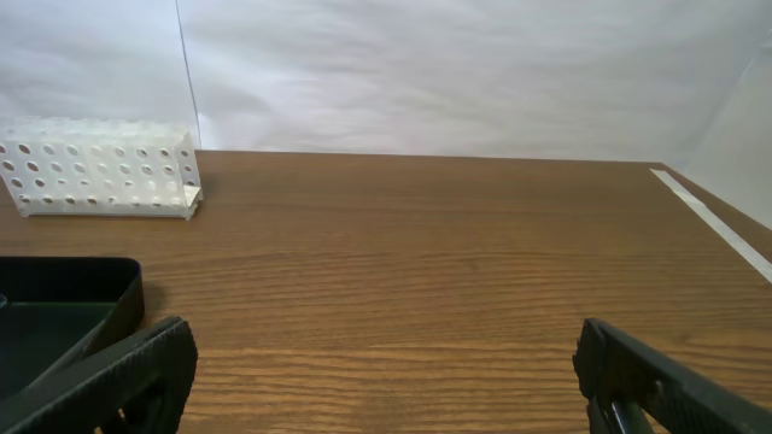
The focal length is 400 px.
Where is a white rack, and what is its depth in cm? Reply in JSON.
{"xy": [85, 166], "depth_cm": 40.2}
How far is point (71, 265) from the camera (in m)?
0.304
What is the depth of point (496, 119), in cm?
61.8
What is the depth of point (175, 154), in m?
0.402
